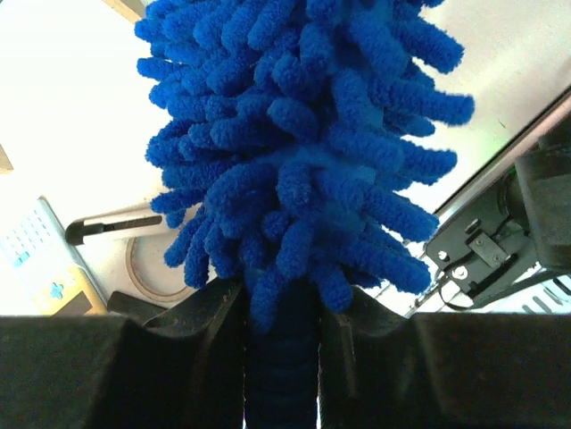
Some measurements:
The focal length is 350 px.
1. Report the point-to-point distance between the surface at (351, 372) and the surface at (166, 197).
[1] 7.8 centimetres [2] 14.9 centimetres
[1]
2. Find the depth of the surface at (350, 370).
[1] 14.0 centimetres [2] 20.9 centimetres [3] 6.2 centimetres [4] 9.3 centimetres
[3]
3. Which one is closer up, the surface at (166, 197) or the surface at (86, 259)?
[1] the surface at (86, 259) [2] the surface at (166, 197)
[2]
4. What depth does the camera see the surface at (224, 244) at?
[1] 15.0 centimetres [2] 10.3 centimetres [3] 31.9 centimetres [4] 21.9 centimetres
[2]
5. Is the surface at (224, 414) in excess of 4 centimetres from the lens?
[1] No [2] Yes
[2]
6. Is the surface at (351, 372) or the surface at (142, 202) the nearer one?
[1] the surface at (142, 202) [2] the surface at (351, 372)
[2]
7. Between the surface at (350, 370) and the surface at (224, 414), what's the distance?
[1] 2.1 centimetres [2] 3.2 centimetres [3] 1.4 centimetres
[2]
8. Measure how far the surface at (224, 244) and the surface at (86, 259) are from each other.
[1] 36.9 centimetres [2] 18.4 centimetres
[1]
